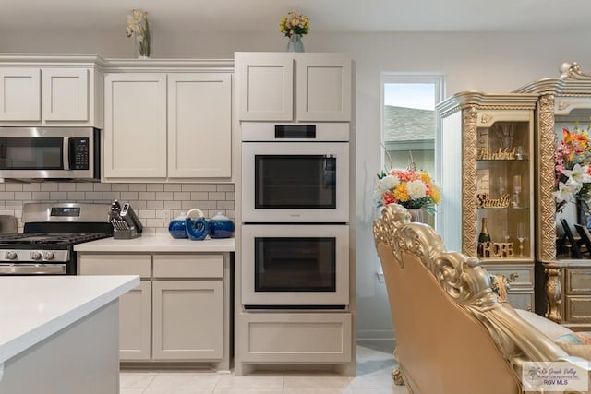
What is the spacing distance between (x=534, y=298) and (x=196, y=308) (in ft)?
7.71

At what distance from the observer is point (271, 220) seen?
2.56 meters

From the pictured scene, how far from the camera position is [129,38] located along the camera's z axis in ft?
10.3

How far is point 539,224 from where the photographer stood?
2.72 m

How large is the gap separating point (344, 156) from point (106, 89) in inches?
70.9

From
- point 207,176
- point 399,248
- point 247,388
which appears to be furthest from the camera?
point 207,176

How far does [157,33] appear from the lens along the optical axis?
3191 mm

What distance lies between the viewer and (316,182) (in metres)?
2.58

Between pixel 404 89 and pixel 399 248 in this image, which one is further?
pixel 404 89

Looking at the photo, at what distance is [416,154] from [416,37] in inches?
37.5

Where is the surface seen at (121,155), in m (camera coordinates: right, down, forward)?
(-1.28, -0.30, 2.88)

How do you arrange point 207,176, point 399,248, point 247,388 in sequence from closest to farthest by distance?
1. point 399,248
2. point 247,388
3. point 207,176

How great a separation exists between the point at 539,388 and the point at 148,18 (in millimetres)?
3208

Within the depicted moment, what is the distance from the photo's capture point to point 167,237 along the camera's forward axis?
9.97 feet

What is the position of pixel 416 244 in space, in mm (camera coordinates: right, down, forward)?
(366, 145, 1187)

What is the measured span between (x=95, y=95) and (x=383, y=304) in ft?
8.94

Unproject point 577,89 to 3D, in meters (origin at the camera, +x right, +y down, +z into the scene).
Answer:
(1.96, -0.74, 2.73)

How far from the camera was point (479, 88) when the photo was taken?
3.21 meters

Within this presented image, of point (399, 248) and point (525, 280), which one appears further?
point (525, 280)

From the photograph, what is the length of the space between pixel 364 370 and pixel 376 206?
1.25 meters

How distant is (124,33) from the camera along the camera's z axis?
10.5 feet

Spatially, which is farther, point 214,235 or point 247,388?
point 214,235

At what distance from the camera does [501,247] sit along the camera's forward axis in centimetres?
284
